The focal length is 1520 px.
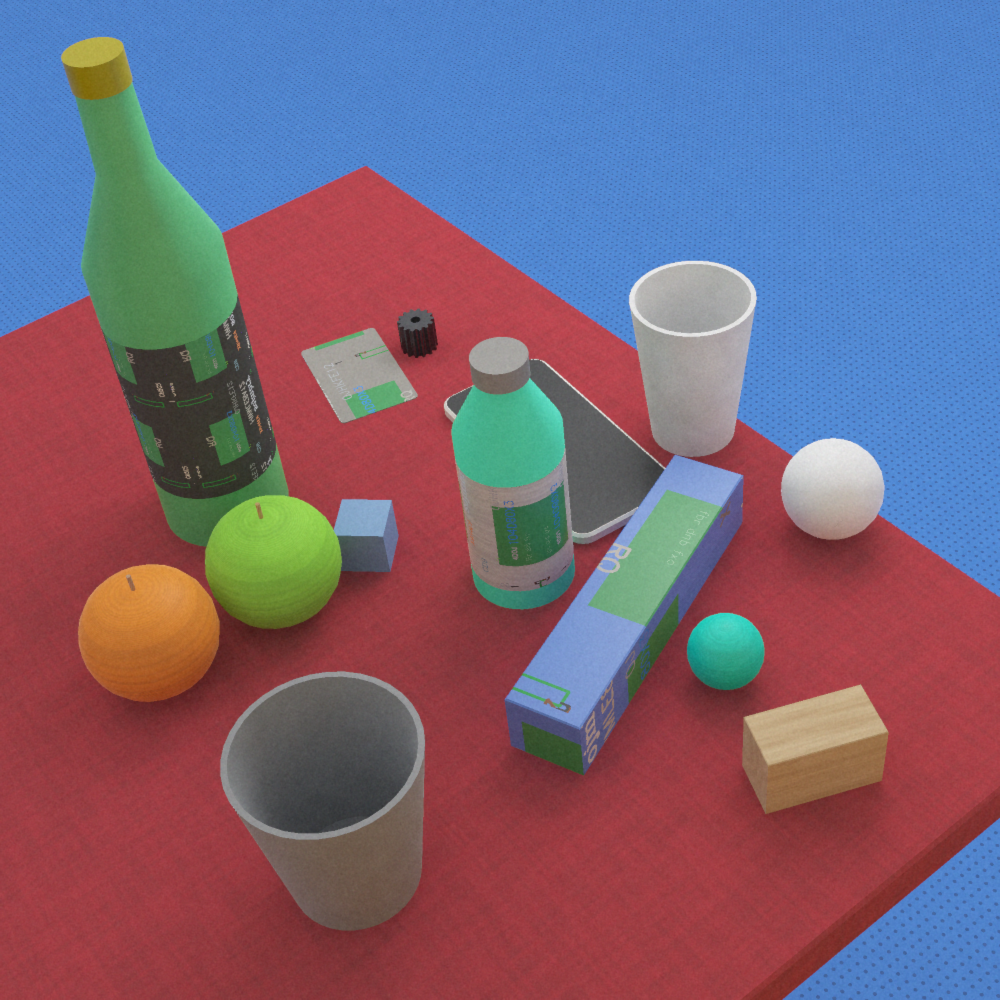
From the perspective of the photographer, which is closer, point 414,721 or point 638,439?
point 414,721

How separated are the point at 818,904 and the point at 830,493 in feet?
0.758

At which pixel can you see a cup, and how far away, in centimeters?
[693,363], 86.4 centimeters

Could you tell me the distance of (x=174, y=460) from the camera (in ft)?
2.821

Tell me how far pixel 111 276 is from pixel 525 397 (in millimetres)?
222

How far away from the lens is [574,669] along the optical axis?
76.3 centimetres

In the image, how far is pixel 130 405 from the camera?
0.849 m

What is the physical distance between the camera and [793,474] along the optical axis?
33.13 inches

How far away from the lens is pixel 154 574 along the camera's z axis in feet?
2.625

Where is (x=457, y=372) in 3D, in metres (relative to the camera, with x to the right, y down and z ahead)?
(-0.028, -0.085, 1.005)

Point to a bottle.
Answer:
(168, 311)

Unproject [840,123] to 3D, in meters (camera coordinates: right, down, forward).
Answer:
(0.532, -0.589, 2.370)

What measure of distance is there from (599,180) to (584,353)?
136.8cm

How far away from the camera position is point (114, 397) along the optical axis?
102.0 cm

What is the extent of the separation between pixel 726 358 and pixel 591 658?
207 mm

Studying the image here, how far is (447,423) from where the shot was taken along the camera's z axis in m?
0.969

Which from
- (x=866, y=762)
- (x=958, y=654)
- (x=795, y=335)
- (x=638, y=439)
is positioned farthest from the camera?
(x=795, y=335)

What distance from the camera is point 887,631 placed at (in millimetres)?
812

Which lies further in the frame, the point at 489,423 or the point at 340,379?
the point at 340,379
